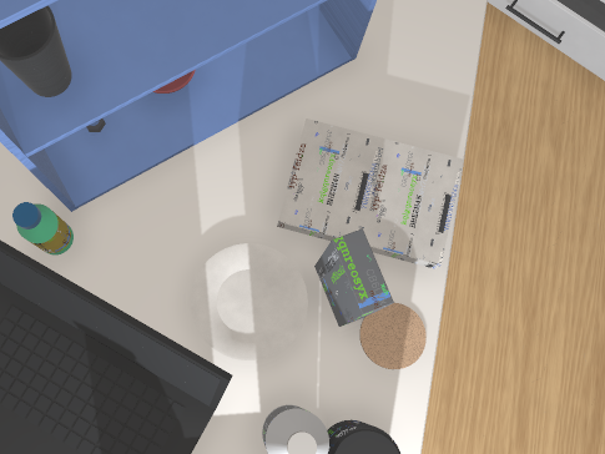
In the actual world, the cup at [39, 66] is how far from the bottle at [43, 227], in centimeters? Number only.
23.8

What's the depth to the coaster at [393, 337], in centimeters? Number only.
92.3

Tell me the distance from the viewpoint to the bottle at [43, 227]. Use centimeters. Number only.
80.5

Verify: the cup at [39, 66] has smaller depth from the camera than the spot at pixel [33, 405]. (Y/N)
Y

Of the spot at pixel [551, 126] and the spot at pixel [379, 15], which lies nearer to the camera?
spot at pixel [379, 15]

please estimate depth for the spot at pixel [179, 307]
Use centimeters. Number only.
91.0

how far away is the spot at pixel [74, 205] from the camera in this shot
Use centimeters. Number only.
91.3

Need depth of the spot at pixel [102, 287] from the camera. Use centimeters. Number only.
90.6

